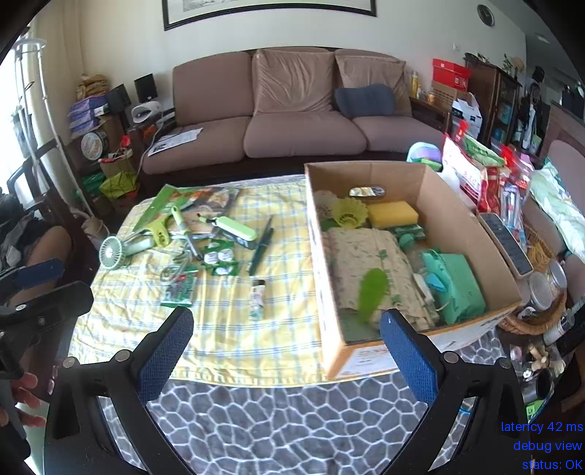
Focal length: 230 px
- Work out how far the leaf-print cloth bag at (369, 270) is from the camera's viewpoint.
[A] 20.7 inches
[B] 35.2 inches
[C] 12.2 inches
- [C]
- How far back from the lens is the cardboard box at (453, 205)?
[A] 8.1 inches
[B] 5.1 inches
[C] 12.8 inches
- [C]
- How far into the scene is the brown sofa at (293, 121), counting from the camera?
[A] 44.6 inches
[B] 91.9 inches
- [A]
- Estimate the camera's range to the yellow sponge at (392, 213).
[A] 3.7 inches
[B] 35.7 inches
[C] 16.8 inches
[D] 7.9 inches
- [C]
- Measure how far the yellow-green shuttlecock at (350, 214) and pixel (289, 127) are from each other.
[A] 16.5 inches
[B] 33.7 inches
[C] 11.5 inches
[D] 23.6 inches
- [B]
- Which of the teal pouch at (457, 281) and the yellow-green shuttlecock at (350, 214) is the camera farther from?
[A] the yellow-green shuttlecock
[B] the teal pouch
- [A]
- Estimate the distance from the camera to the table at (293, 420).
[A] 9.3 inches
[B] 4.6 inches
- [A]
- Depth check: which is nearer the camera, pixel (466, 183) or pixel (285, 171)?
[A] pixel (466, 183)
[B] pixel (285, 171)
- [A]
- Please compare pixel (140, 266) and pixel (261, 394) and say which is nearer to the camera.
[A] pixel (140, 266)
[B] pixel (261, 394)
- [B]
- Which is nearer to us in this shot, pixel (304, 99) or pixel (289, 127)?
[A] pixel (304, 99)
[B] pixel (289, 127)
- [B]
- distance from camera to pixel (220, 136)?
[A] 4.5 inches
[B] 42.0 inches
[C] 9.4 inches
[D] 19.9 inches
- [B]
